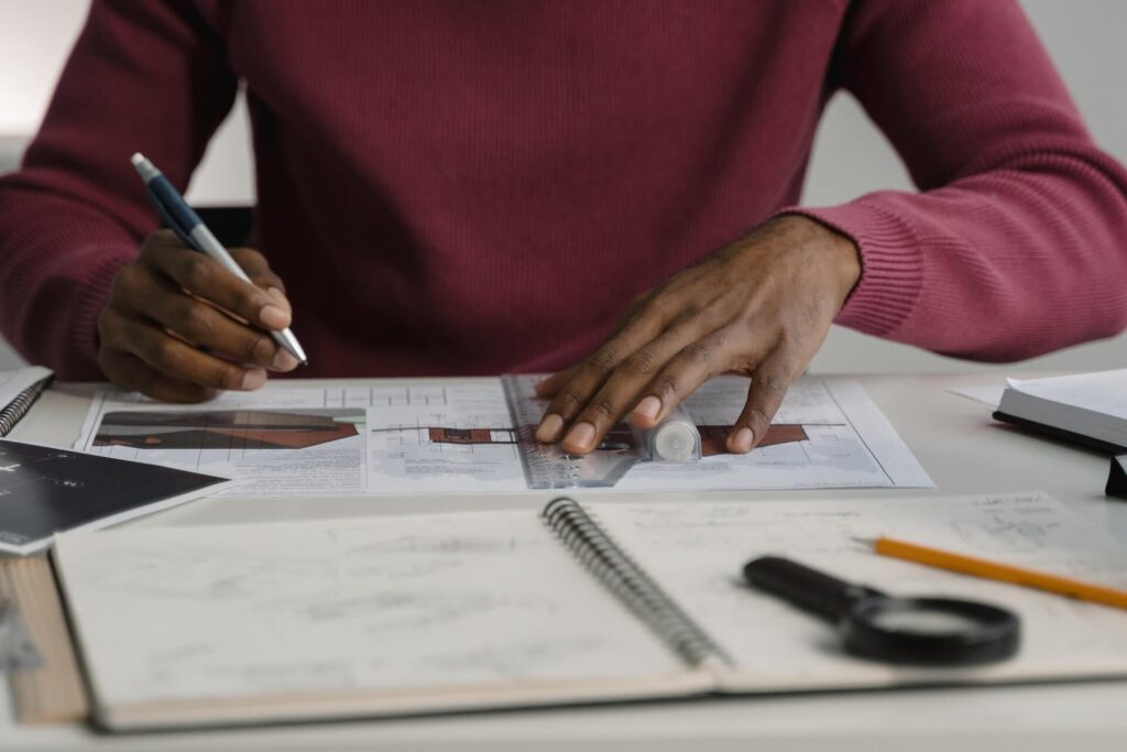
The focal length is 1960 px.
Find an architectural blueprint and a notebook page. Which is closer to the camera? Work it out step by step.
Architectural blueprint: pixel (481, 437), depth ~ 96.8 cm
Notebook page: pixel (345, 609), depth ~ 72.5 cm
Comparison: 72.5 < 96.8
Closer: notebook page
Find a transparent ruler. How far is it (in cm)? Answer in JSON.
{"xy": [597, 460], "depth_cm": 92.5}
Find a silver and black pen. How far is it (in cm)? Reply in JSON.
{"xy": [199, 237], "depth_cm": 103.0}
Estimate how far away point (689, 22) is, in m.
1.275
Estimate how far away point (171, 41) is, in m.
1.309
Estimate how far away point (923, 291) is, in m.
1.068
